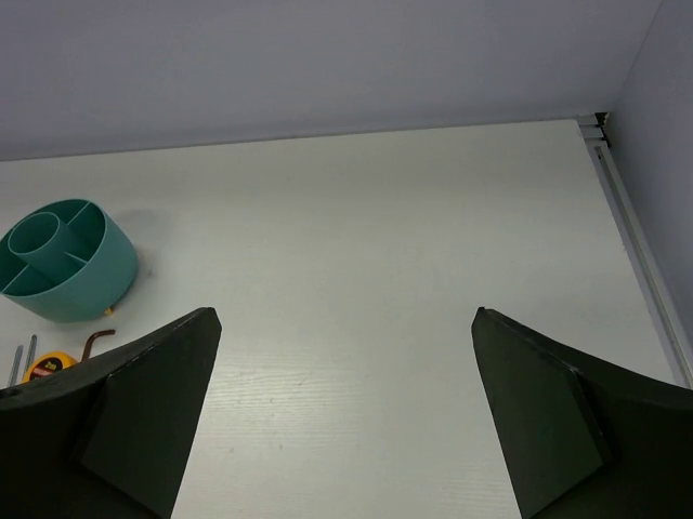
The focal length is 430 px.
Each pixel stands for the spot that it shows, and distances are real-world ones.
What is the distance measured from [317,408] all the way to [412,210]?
0.950 feet

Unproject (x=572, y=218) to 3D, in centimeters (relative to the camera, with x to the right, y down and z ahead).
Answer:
(29.6, -5.0, 54.6)

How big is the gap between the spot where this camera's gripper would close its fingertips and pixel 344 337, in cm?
35.6

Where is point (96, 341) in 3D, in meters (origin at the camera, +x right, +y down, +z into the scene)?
(-0.315, 0.107, 0.542)

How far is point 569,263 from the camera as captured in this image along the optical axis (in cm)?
51.1

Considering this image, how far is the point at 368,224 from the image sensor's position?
1.922ft

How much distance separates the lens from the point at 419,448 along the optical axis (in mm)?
422

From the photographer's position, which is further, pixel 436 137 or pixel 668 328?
pixel 436 137

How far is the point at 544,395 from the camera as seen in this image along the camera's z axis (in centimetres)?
9.5

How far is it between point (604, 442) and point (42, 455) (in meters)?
0.092

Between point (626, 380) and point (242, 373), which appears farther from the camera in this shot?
point (242, 373)

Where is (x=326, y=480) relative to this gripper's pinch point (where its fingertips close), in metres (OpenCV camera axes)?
(-0.016, 0.199, 0.268)

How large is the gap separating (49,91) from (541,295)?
79.3 centimetres

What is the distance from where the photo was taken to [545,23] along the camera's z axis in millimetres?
553

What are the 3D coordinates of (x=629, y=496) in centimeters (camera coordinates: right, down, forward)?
(4.6, 3.8, 6.8)

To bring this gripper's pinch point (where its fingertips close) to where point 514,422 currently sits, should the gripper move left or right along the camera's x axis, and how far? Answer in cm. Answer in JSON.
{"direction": "right", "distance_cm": 4.5}

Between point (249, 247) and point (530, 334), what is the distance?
515 mm

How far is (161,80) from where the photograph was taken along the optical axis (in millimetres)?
654

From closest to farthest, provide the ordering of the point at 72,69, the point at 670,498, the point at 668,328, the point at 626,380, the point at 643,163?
the point at 670,498 → the point at 626,380 → the point at 668,328 → the point at 643,163 → the point at 72,69

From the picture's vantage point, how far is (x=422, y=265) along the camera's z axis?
21.16 inches

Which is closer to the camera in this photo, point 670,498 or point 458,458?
point 670,498

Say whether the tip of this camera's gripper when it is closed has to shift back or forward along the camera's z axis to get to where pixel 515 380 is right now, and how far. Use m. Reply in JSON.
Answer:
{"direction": "back", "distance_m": 0.039}

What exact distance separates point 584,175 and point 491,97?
0.182m

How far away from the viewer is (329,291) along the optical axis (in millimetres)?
536

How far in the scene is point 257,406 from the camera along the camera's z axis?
0.468m

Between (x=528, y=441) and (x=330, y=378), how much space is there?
0.386m

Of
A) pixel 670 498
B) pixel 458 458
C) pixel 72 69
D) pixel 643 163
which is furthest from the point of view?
pixel 72 69
